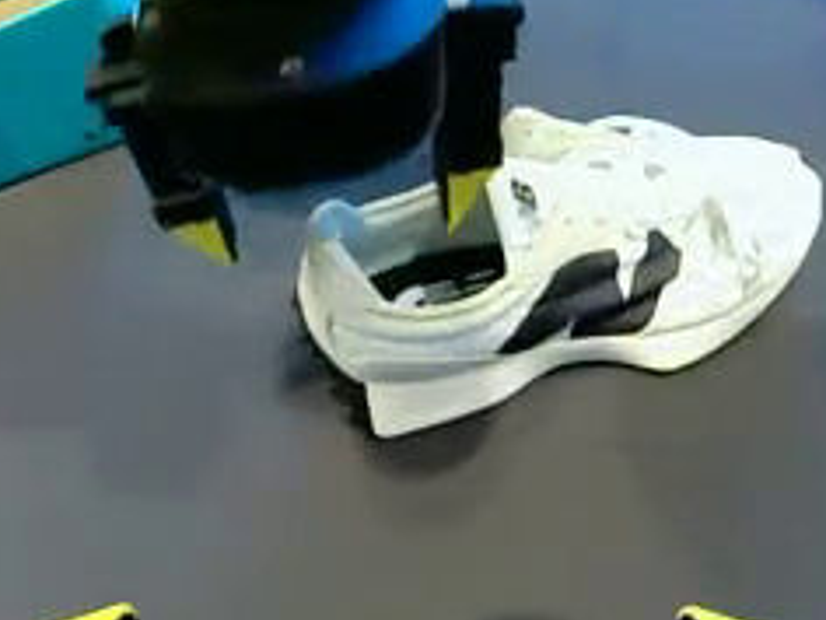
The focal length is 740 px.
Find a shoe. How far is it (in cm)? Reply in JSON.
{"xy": [635, 243], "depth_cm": 32.4}
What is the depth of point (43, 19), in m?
0.424
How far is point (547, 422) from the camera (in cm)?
37.2
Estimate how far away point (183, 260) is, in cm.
46.5
